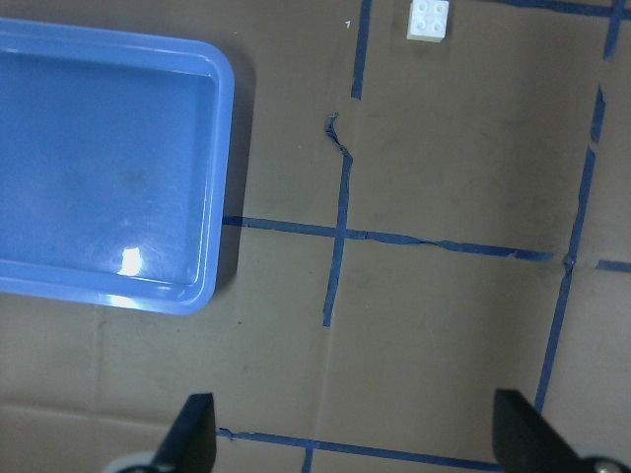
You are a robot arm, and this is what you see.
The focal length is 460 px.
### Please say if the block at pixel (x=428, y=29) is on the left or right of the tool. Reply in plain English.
Relative to the gripper, the block at pixel (x=428, y=29) is on the right.

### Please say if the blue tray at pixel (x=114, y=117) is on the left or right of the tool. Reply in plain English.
Relative to the gripper, the blue tray at pixel (x=114, y=117) is on the left.

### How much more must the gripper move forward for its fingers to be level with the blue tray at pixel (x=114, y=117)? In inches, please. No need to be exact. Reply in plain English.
The blue tray at pixel (x=114, y=117) lies ahead of the gripper tips, along the gripper axis, by 12 in.

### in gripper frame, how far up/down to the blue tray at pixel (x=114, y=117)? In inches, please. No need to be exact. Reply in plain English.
In gripper coordinates, the vertical correction needed to align with the blue tray at pixel (x=114, y=117) is 6 in up.

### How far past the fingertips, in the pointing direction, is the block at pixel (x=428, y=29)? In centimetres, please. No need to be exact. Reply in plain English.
The fingertips would come level with the block at pixel (x=428, y=29) after a forward move of 29 cm.

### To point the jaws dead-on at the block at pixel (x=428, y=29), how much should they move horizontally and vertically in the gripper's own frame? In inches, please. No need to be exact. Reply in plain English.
To center the block at pixel (x=428, y=29) on the tool axis, the gripper moves 4 in right and 9 in up.

